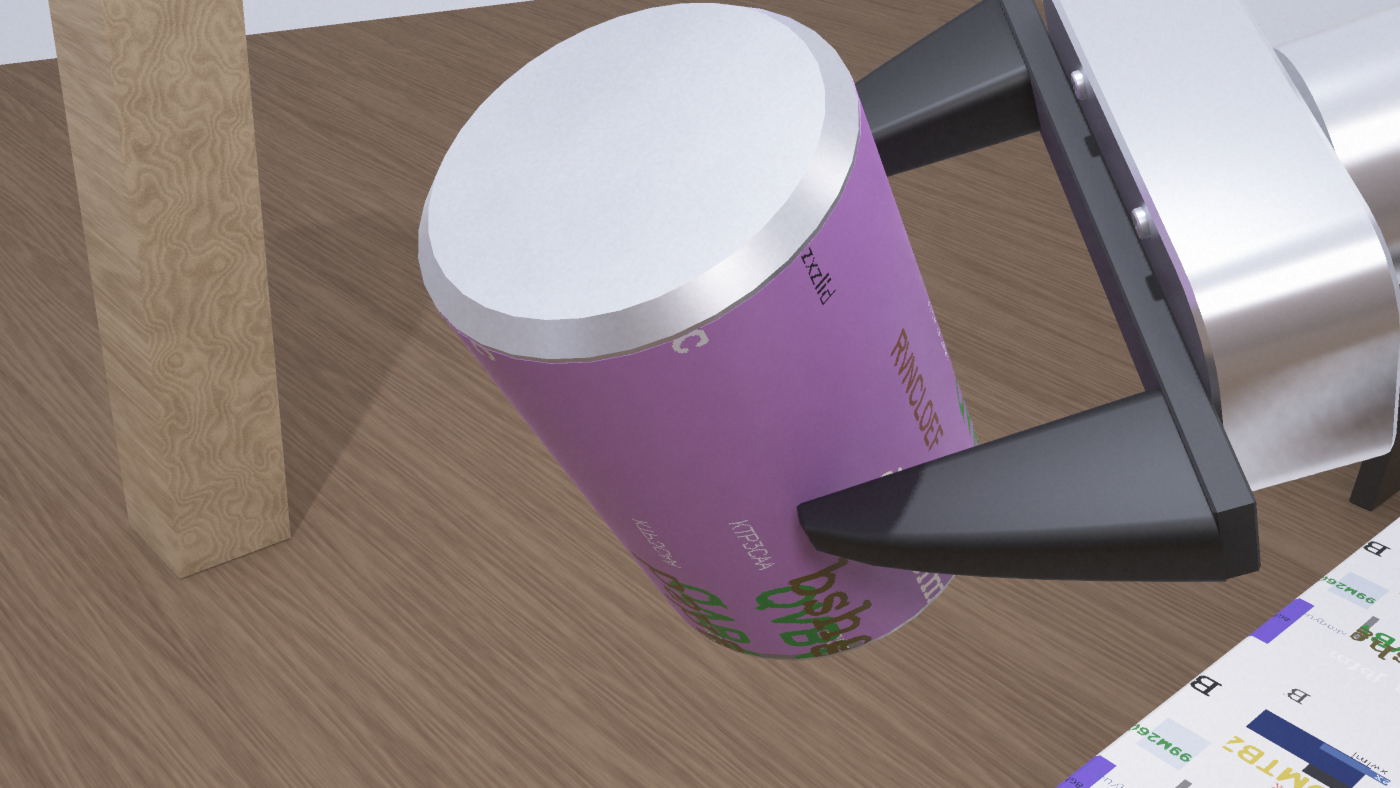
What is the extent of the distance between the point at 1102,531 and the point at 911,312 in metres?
0.049

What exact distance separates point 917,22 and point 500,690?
4055 mm

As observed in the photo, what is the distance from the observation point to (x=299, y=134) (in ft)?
11.712

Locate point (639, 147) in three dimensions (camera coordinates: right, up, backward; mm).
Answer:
(-9, 38, -211)

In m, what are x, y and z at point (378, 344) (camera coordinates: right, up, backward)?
(-0.592, 0.091, -2.535)

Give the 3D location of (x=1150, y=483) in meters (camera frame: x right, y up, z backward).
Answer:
(0.066, -0.013, -0.201)

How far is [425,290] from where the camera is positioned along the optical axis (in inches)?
108.67

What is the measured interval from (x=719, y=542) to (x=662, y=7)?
9.0 centimetres

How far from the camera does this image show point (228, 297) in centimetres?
175.3

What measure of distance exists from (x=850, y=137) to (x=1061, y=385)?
2455 millimetres

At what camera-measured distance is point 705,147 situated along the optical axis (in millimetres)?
206

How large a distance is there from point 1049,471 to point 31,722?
1675mm

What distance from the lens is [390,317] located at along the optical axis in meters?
2.640

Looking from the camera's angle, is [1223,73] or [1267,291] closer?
[1267,291]

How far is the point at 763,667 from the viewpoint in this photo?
178.7 centimetres

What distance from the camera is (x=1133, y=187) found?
214 mm

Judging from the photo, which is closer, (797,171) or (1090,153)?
(797,171)

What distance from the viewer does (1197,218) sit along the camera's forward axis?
0.661ft

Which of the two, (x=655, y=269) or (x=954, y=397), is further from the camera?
(x=954, y=397)

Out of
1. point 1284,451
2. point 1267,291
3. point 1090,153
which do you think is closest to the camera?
point 1267,291

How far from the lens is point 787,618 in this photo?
257mm

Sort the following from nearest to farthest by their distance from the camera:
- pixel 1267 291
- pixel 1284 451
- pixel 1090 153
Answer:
pixel 1267 291 < pixel 1284 451 < pixel 1090 153

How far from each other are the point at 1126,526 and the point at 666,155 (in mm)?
87
